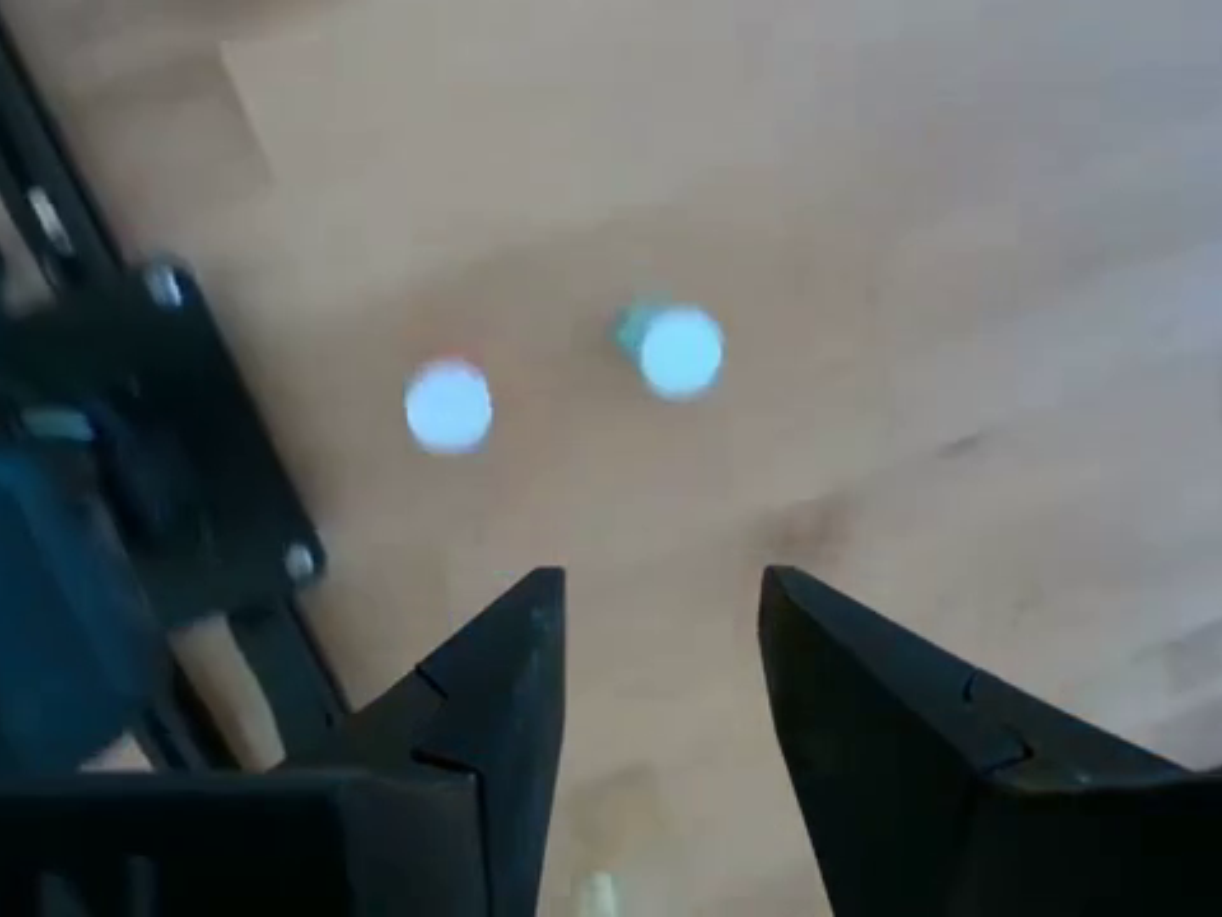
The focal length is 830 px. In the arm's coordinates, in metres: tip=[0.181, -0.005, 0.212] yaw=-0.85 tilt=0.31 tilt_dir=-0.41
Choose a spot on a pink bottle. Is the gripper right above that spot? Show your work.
Pink bottle: at (449, 403)
Spot straight below the gripper: (467, 422)
Gap right in the image ≈ -0.005 m
Gap up in the image ≈ 0.006 m
Image right, in the arm's axes = (cos(yaw), sin(yaw)) = (cos(-0.85), sin(-0.85)) = (0.660, -0.751)
Image up, in the arm's axes = (-sin(yaw), cos(yaw)) = (0.751, 0.660)
Move = gap right × image right + gap up × image up = -0.005 × (0.660, -0.751) + 0.006 × (0.751, 0.660) = (0.001, 0.008) m
Target = tip + move = (0.181, -0.005) + (0.001, 0.008) = (0.182, 0.003) m
Length of the move = √(0.001² + 0.008²) = 0.008 m
Lined up (within 0.02 m)? 0.008 < 0.02, so yes
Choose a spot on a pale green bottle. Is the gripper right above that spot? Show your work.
Pale green bottle: at (678, 350)
Spot straight below the gripper: (467, 422)
Gap right in the image ≈ 0.066 m
Gap up in the image ≈ 0.022 m
Image right, in the arm's axes = (cos(yaw), sin(yaw)) = (cos(-0.85), sin(-0.85)) = (0.660, -0.751)
Image up, in the arm's axes = (-sin(yaw), cos(yaw)) = (0.751, 0.660)
Move = gap right × image right + gap up × image up = 0.066 × (0.660, -0.751) + 0.022 × (0.751, 0.660) = (0.060, -0.035) m
Target = tip + move = (0.181, -0.005) + (0.060, -0.035) = (0.241, -0.040) m
Length of the move = √(0.060² + (-0.035)²) = 0.069 m
Lined up (within 0.02 m)? 0.069 ≥ 0.02, so no
